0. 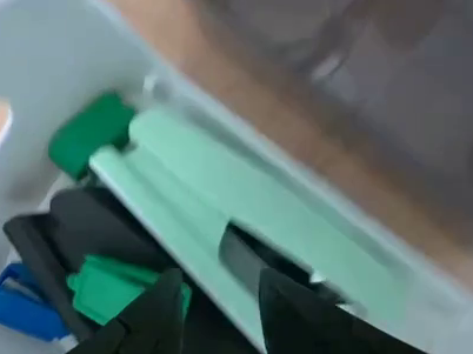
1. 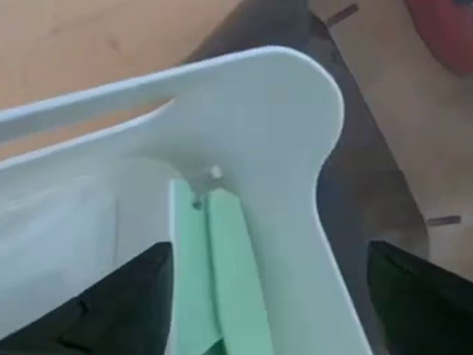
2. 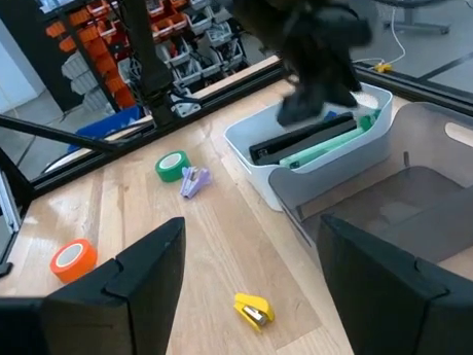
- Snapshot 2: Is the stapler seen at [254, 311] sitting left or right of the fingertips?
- right
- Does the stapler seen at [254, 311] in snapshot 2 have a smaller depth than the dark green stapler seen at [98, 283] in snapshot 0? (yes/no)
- no
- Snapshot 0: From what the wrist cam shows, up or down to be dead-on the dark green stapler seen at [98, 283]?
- down
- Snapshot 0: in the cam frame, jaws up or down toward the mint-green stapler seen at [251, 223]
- up
